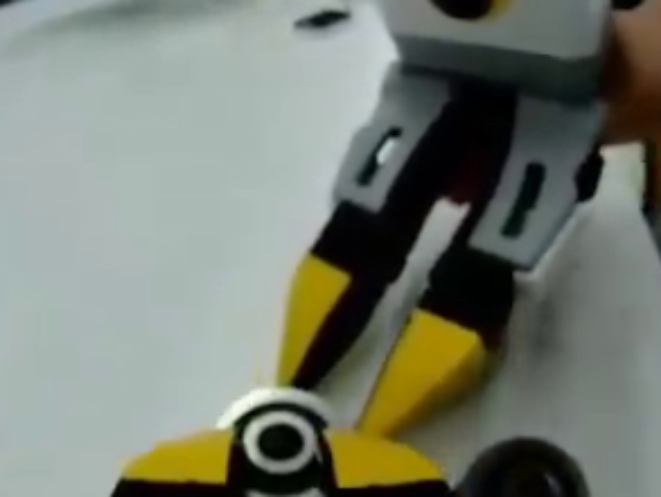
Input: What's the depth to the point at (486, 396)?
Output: about 0.163 meters
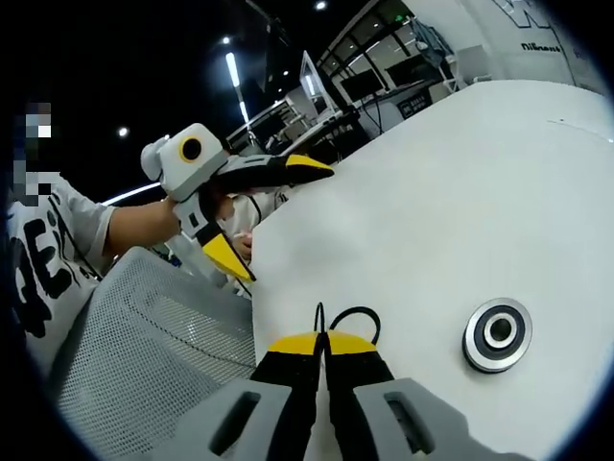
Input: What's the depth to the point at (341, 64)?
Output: about 3.239 meters
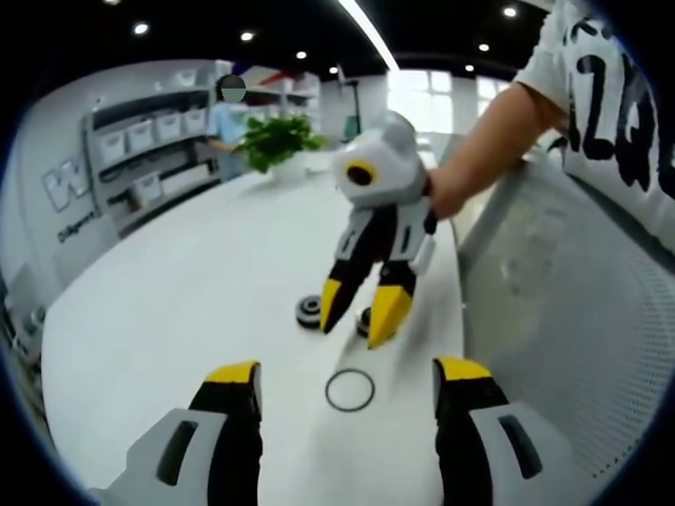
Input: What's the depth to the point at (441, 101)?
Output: about 3.485 meters
